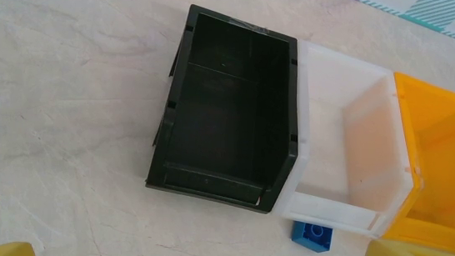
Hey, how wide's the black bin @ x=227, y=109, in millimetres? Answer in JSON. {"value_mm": 120}
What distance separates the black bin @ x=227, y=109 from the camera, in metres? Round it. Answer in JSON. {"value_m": 0.38}
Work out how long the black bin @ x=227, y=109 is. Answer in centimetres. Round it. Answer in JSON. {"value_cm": 18}
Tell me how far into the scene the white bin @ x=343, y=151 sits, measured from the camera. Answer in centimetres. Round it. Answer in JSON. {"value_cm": 40}
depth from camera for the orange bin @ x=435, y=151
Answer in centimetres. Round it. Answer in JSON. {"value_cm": 43}
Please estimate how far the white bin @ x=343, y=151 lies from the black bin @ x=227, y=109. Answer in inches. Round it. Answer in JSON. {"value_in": 6}
